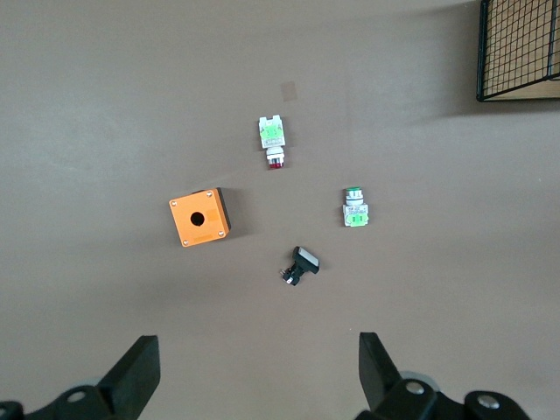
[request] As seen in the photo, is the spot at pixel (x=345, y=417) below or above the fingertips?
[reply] below
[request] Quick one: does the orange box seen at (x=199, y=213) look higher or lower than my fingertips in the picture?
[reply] higher
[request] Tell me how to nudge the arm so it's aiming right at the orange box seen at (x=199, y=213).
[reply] left 12.2 centimetres; up 2.9 centimetres
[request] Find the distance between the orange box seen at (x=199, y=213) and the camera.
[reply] 53.4 centimetres
